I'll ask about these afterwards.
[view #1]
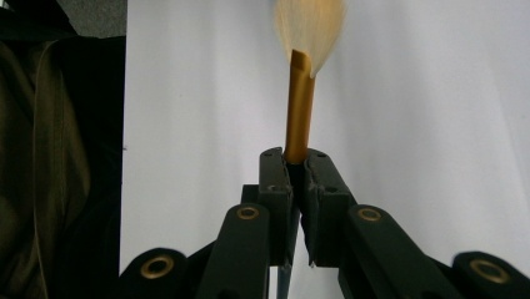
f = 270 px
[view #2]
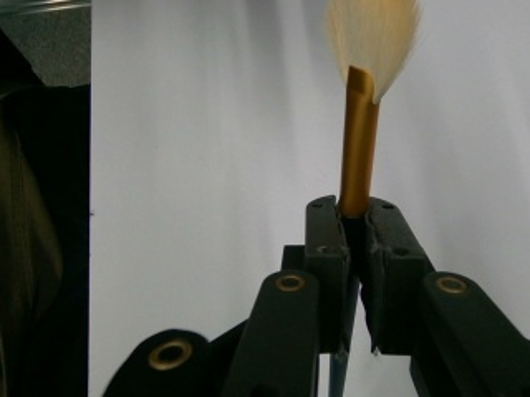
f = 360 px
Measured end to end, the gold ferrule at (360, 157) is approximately 4.0 centimeters.
